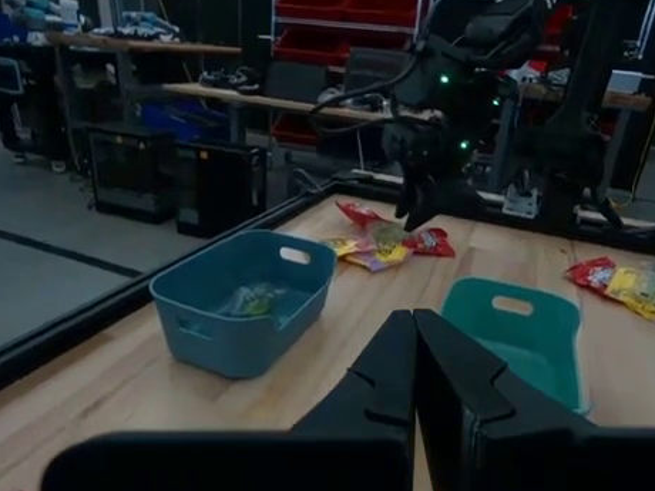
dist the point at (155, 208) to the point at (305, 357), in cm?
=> Around 271.6 cm
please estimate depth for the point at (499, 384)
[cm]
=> Around 6.6 cm
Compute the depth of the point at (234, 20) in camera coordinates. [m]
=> Around 3.864 m
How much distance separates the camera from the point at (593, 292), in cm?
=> Around 50.8 cm
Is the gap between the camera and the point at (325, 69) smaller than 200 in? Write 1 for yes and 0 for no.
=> 1
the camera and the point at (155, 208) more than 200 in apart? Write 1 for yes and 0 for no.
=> 0
